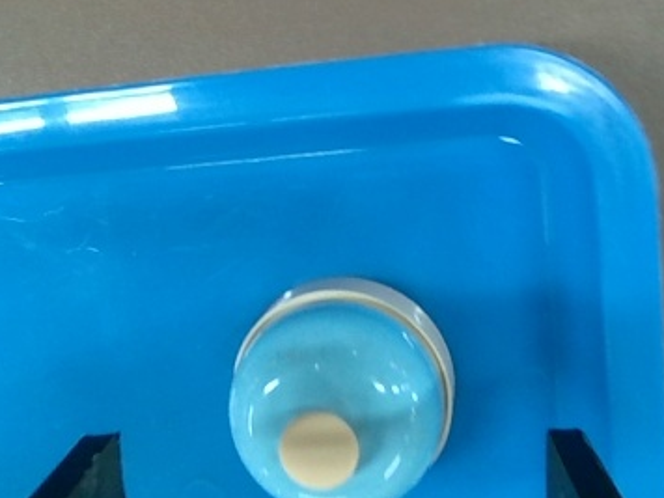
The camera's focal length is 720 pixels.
1. Where do I need to move, side to side and up and down, to be pointing at the tray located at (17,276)? Round it. Reply in plain English.
Needs 10 cm to the left and 2 cm up to point at the tray.
2. how far forward along the approach axis is the pale blue dome bell relative to the finger tips
Round it. Reply in plain English.
The pale blue dome bell: 2 cm.
3. From the tips of the fingers, how far forward along the approach axis is the tray? Round it. Reply in plain English.
7 cm from the fingertips.
